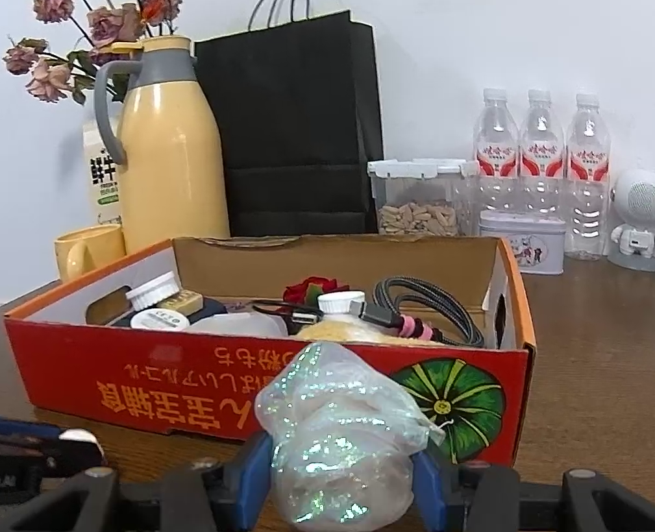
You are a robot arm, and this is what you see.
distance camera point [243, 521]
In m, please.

Approx. 0.09m

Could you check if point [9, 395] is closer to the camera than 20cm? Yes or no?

No

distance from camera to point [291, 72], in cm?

Approx. 60cm

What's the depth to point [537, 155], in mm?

Approx. 576mm

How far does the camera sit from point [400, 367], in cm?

Approx. 20cm

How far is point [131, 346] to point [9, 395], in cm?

Approx. 18cm

